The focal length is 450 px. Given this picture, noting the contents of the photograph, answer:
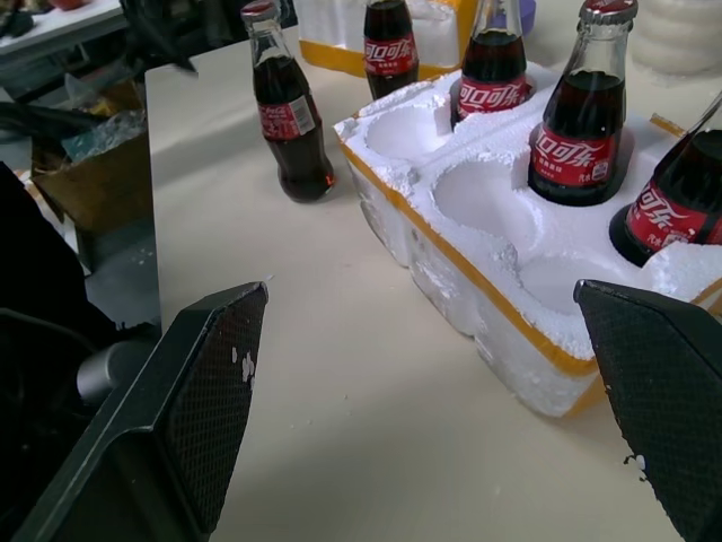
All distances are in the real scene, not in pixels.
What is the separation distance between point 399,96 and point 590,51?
0.483 ft

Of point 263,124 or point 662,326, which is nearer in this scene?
point 662,326

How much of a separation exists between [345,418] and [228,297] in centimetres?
23.7

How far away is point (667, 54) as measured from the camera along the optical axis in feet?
1.586

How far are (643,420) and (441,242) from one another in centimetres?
19.3

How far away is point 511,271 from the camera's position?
0.771 ft

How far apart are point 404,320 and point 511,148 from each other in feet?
0.479

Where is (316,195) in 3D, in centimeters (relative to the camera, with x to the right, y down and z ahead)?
(-3.9, -7.5, 45.0)

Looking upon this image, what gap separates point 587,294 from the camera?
0.321ft

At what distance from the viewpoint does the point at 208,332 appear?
0.072 metres

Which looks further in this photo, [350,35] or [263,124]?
[350,35]

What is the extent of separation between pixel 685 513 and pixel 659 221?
0.709 feet

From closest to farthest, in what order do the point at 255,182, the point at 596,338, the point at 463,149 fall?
the point at 596,338, the point at 463,149, the point at 255,182

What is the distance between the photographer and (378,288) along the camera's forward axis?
370 mm

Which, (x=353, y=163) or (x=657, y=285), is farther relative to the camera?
(x=353, y=163)

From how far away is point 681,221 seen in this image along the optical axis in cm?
22.9

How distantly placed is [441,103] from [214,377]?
334mm

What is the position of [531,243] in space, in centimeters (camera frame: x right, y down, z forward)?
(11.5, -1.8, 28.9)

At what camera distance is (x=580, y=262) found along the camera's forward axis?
26.7cm

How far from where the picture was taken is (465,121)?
1.086ft

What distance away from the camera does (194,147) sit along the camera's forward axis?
56.3 centimetres

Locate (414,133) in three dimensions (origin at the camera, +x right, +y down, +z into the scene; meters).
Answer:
(0.050, -0.115, 0.373)

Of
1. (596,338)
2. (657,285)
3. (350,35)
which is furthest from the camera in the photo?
(350,35)
